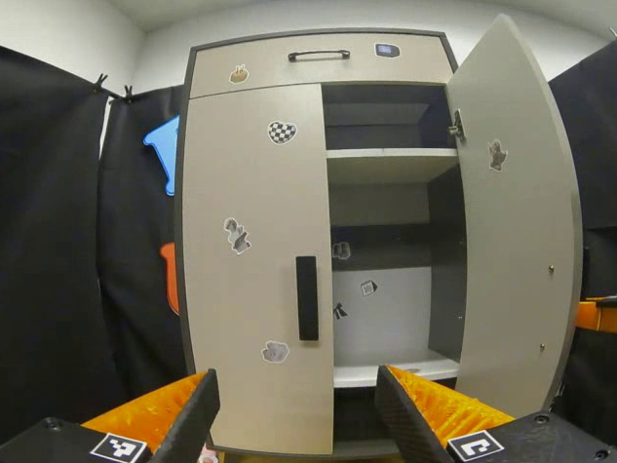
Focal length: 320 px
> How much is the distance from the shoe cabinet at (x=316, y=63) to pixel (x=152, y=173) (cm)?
Approximately 75.5 centimetres.
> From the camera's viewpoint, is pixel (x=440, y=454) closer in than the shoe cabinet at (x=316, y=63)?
yes
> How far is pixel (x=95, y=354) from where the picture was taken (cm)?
Close to 79.2 centimetres.
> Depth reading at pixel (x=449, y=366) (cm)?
Approximately 49.3 centimetres.
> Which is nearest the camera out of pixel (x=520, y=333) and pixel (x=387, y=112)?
Pixel (x=520, y=333), by the look of it.
